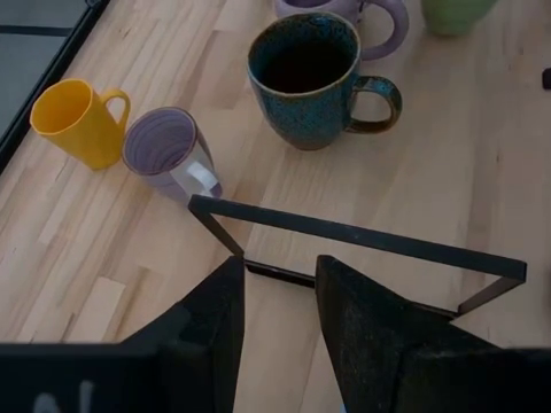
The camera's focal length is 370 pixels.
Input: Splitting the image with a vertical line between the dark teal mug at [311, 69] and the orange mug at [83, 121], is the orange mug at [83, 121] in the left or right part?
Output: left
Input: An arrow in the image starts at the dark teal mug at [311, 69] and ends at the orange mug at [83, 121]. Ignoring vertical movement, which way does it point, left or right?
Output: left
